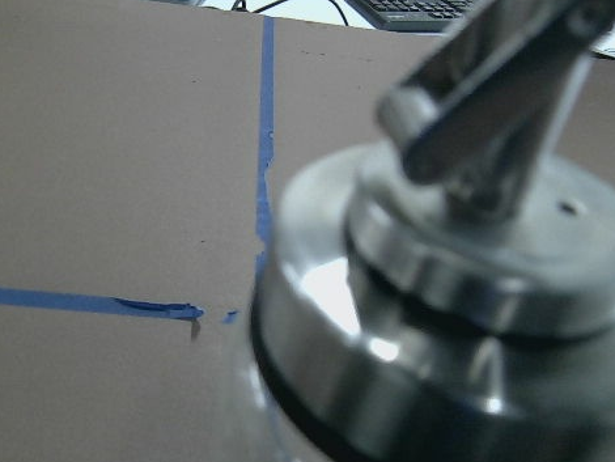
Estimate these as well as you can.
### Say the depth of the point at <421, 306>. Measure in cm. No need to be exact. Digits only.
7

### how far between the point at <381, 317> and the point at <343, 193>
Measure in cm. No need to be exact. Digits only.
2

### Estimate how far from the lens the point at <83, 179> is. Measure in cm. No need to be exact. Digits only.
35

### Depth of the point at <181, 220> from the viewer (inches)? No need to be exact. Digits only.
13

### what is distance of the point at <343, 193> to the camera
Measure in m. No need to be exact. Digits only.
0.08

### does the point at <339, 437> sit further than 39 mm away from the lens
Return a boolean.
true

